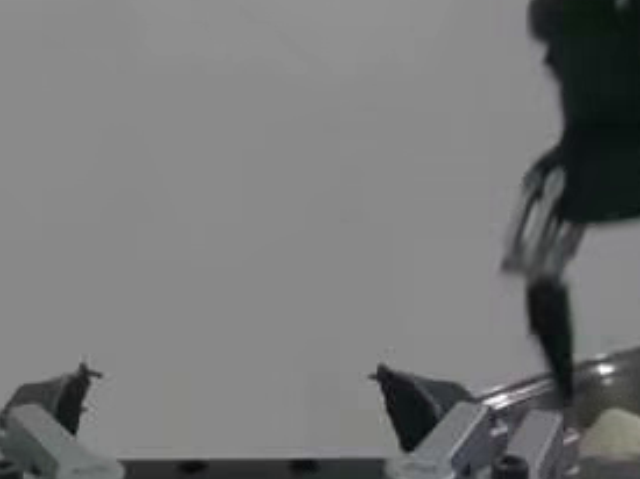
[INFO] the point at (569, 166) depth: 38.0 cm
[INFO] the point at (636, 412) distance to camera: 49.1 cm
[INFO] real distance the point at (247, 410) to the point at (569, 166): 38.6 cm
[INFO] viewer distance to the point at (247, 410): 66.9 cm
[INFO] the point at (482, 245) camera depth: 74.0 cm
[INFO] the point at (245, 112) distance from the point at (636, 412): 38.7 cm
